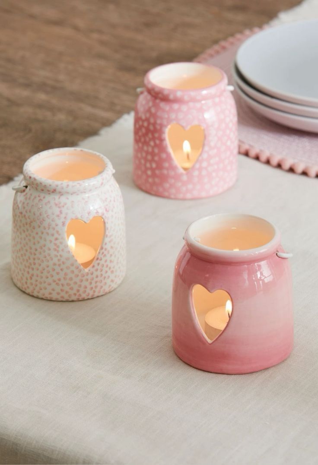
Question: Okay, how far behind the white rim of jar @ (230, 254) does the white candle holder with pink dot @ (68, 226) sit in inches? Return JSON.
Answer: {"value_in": 6.5}

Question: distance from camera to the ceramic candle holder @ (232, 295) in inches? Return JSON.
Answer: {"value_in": 30.7}

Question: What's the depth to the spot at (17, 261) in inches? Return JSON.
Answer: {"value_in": 35.2}

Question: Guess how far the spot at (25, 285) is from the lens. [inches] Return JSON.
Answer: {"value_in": 35.3}

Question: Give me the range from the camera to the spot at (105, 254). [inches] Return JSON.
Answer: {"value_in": 34.8}

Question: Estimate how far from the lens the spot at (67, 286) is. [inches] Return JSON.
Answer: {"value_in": 34.8}

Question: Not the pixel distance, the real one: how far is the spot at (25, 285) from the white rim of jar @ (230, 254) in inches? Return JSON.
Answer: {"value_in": 7.8}

